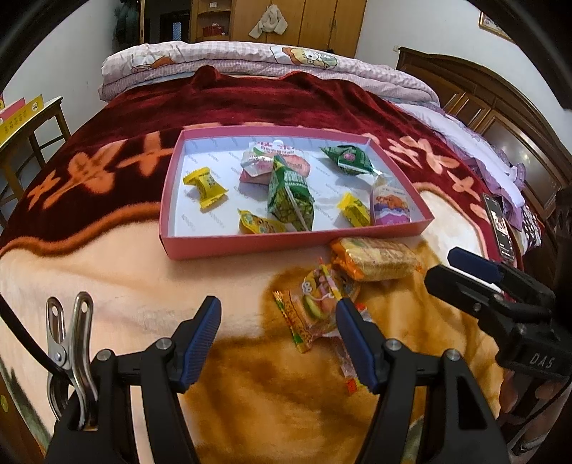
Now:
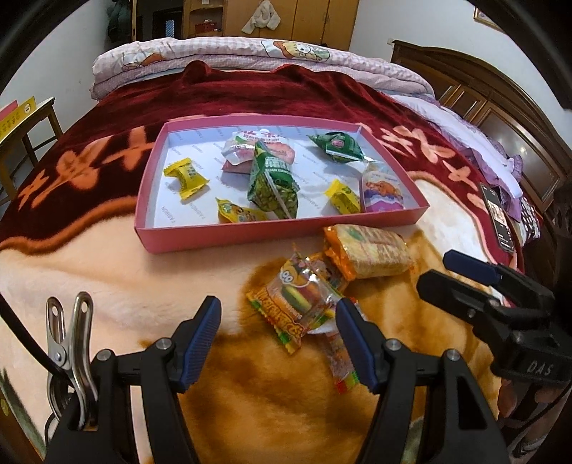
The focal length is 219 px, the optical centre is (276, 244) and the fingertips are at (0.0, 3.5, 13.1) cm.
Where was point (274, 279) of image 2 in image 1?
[293, 287]
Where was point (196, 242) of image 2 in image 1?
[219, 251]
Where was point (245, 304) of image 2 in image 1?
[266, 309]
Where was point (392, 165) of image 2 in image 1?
[400, 178]
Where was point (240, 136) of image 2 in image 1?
[257, 147]
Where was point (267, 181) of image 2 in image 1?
[287, 195]
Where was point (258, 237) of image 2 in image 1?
[277, 247]
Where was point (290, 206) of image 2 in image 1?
[307, 218]
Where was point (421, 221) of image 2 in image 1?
[426, 232]
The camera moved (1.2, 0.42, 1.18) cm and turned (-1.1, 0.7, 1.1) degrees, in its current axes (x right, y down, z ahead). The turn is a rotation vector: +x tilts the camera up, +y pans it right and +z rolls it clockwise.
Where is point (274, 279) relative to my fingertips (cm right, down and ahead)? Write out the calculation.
In image 1: (293, 287)
Lens distortion: small
Corrected for the turn = (293, 287) rotated by (1.1, -0.7, -1.1) degrees = (291, 282)
Disparity in x = 291 - 274 = 17 px
Pixels from centre = 291 - 276 = 15 px
Depth = (focal length × move right - pixels from centre × move ahead) / disparity = (219 × 1.2 - 15 × 1.18) / 17 = (262.8 - 17.7) / 17 = 245.1 / 17 = 14.4 cm
Right of the camera = (x - centre x) × depth / focal length = (274 - 276) × 14.4 / 219 = -0.1 cm
Down from the camera = (y - centre y) × depth / focal length = (279 - 244) × 14.4 / 219 = 2.3 cm
Offset = (right, down, depth) - fingertips = (-0.1, 2.3, 14.4) - (0.0, 3.5, 13.1) = (-0.1, -1.2, 1.3) cm
Would the fingertips close on that exact spot? no
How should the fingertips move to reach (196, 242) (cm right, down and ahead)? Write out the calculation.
In image 1: (219, 251)
Lens distortion: too large to triangulate
Depth by eye ≈ 15.1 cm
Right of the camera ≈ -5.8 cm
Down from the camera ≈ -0.1 cm
Offset = (right, down, depth) - fingertips = (-5.8, -0.1, 15.1) - (0.0, 3.5, 13.1) = (-5.8, -3.6, 2.0) cm
Would the fingertips close on that exact spot? no
